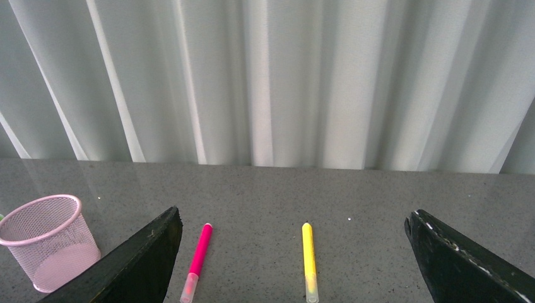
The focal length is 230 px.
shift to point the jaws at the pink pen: 11.5 centimetres left, 23.4 centimetres down
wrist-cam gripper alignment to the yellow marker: 5.3 centimetres right, 23.6 centimetres down
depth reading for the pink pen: 31.1 centimetres
